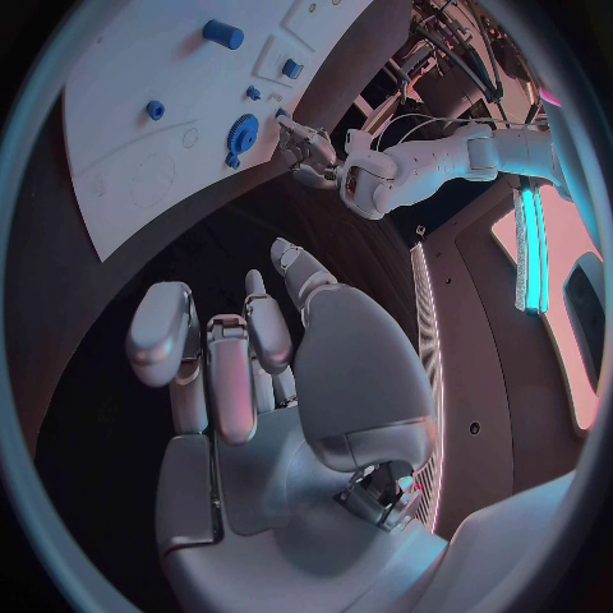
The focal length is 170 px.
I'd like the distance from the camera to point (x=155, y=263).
Around 0.24 m.

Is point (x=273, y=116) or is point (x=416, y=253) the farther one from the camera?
Point (x=416, y=253).

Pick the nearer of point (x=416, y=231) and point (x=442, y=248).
Point (x=442, y=248).

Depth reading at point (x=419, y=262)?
Around 2.18 m.

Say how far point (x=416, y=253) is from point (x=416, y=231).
Around 0.35 m.

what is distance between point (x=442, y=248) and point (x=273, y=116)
Around 2.72 m.

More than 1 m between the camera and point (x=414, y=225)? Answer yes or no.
Yes.

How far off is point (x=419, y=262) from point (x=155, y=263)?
Around 2.83 m.

